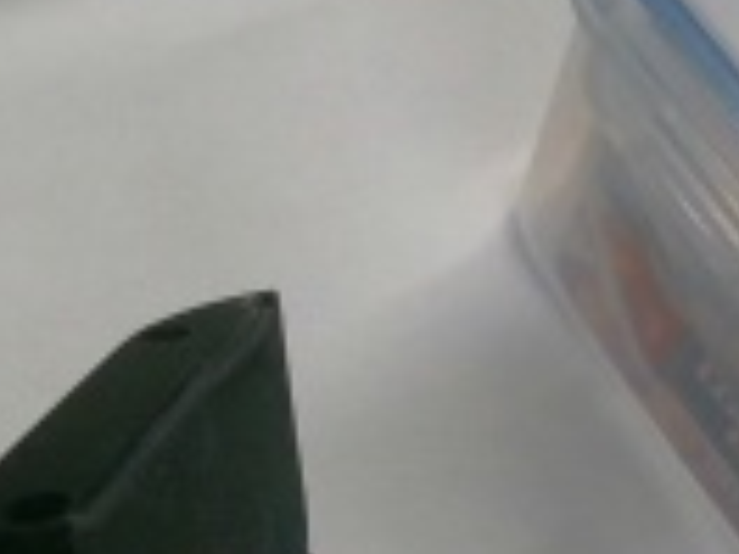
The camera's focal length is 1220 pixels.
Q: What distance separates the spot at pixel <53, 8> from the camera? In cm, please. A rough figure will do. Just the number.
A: 20
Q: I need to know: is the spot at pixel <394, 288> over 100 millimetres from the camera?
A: yes
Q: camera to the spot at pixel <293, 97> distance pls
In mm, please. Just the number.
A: 202
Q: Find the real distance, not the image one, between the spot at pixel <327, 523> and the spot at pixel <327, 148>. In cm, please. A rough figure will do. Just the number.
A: 6
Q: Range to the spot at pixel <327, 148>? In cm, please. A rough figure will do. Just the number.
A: 20
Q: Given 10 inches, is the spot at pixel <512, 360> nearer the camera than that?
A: yes
